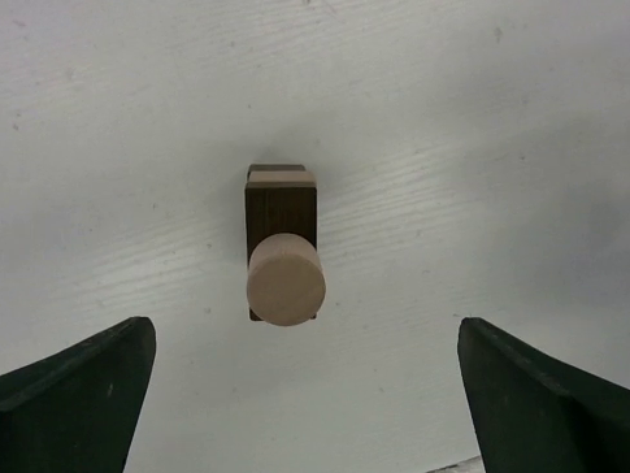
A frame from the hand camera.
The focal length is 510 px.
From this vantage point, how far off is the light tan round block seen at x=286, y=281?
18.1 centimeters
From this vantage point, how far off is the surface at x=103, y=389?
11.6 centimeters
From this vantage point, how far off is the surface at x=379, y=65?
27.5 centimeters
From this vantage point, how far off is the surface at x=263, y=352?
31.1 centimeters
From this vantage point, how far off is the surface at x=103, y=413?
11.6 centimeters
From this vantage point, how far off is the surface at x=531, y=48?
28.2 centimeters
